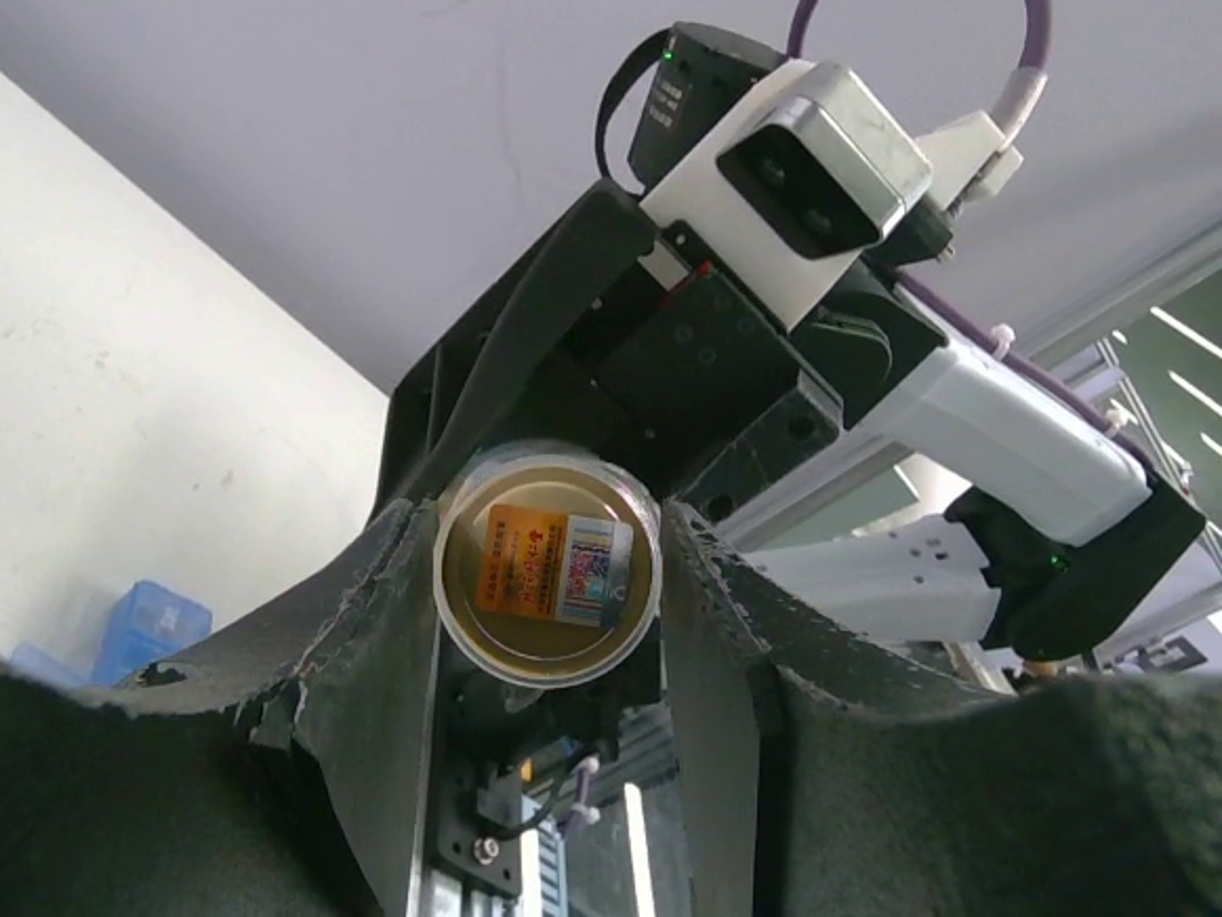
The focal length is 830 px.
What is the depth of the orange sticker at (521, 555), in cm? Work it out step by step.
Real span ~ 1.7 cm
Endpoints: (514, 613), (528, 510)
Apparent span = sqrt((528 - 514)**2 + (613 - 510)**2) = 104 px
Distance = focal length * real span / apparent span = 830 * 1.7 / 104 = 13.6 cm
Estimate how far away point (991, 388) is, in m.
0.37
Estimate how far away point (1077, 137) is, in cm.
63.5
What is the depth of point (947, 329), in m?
0.37
